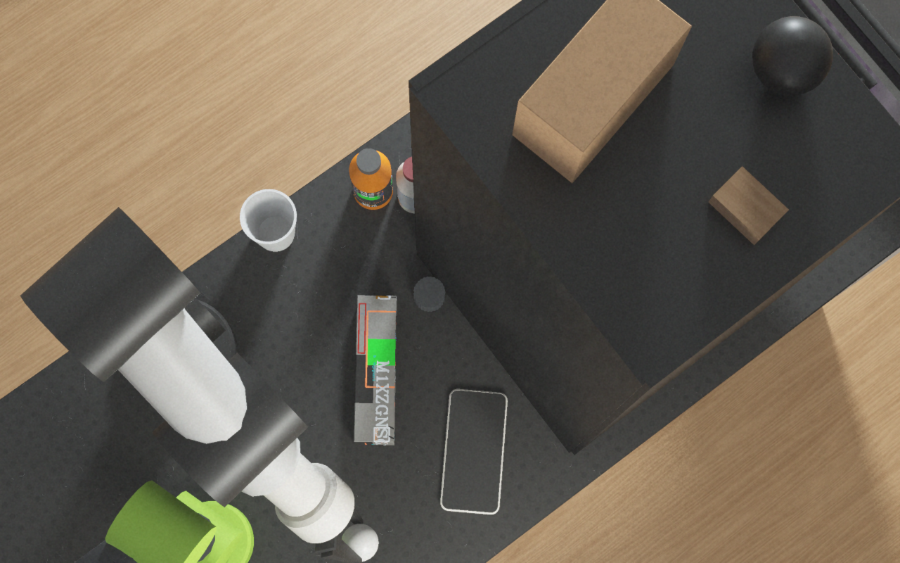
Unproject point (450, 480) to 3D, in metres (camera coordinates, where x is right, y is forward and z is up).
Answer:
(0.000, 1.782, -0.251)

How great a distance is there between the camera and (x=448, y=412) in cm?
180.1

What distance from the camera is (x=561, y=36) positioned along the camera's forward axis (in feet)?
4.056

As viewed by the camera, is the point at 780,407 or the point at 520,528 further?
the point at 780,407

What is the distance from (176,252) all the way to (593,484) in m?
0.910

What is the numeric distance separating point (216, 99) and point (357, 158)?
44.53 inches

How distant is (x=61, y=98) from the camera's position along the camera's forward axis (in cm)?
278.6

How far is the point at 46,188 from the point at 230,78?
0.417m

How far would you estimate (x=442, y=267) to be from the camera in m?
1.723

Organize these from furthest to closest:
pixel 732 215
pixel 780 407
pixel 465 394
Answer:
1. pixel 780 407
2. pixel 465 394
3. pixel 732 215

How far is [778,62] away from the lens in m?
1.173

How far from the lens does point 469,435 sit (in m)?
1.794

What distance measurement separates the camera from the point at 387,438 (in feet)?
5.782

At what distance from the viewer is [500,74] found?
1.228m

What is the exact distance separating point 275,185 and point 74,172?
39.5cm

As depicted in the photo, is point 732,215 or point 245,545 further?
point 245,545

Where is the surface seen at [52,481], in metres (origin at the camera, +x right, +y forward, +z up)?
(-0.502, 1.784, -0.253)
